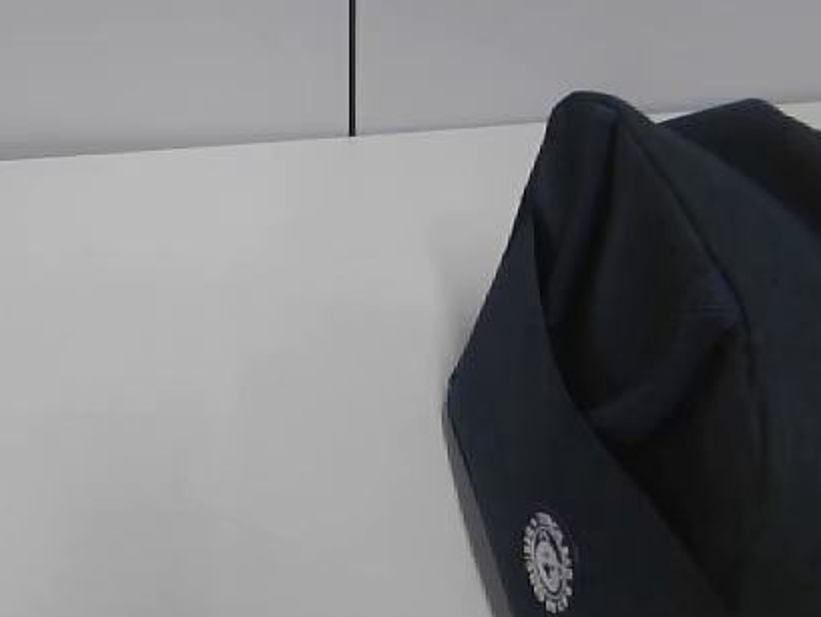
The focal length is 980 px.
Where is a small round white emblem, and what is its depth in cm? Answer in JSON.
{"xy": [551, 563], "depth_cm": 35.8}
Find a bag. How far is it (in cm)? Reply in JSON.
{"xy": [689, 439], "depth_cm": 31.2}
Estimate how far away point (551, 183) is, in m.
0.42
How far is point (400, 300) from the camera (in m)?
0.54
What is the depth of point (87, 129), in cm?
70.9
